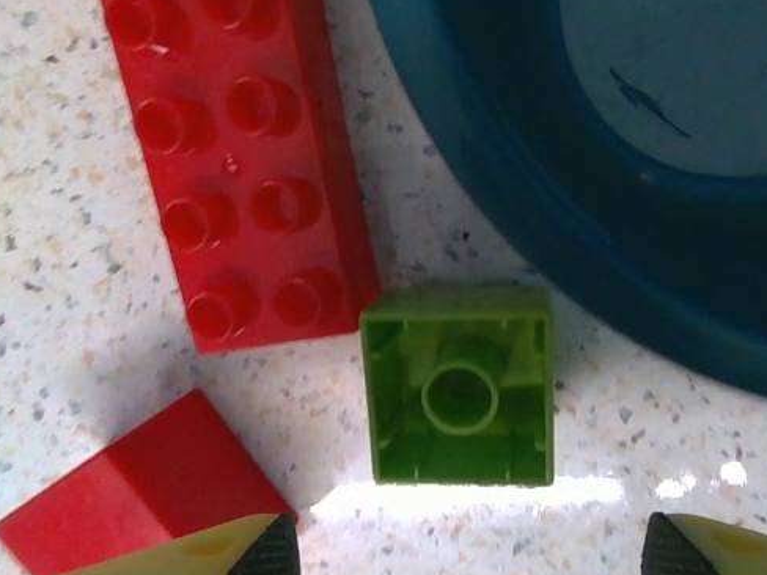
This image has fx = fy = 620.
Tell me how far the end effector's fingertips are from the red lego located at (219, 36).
Measured from the fingertips, the red lego located at (219, 36) is 8.9 cm away.
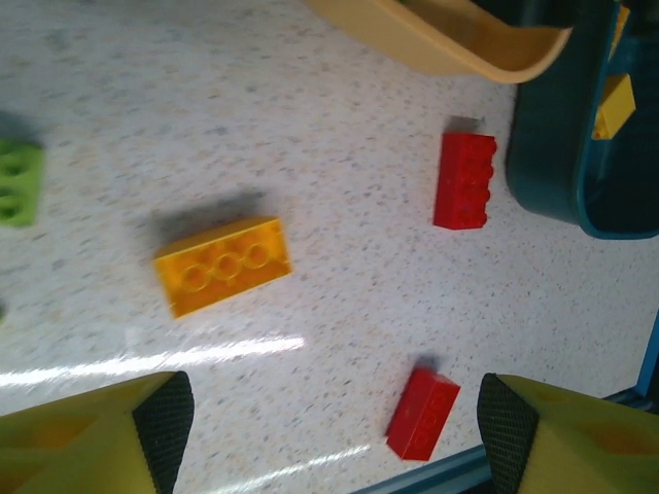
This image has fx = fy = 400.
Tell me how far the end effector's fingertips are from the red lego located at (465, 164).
Measured from the fingertips, the red lego located at (465, 164) is 21.0 cm away.
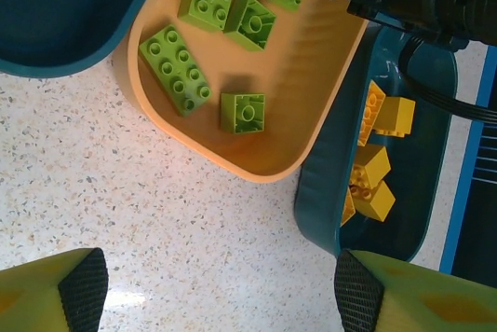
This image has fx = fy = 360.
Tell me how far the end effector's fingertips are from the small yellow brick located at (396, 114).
Measured from the fingertips, the small yellow brick located at (396, 114) is 36.4 cm away.
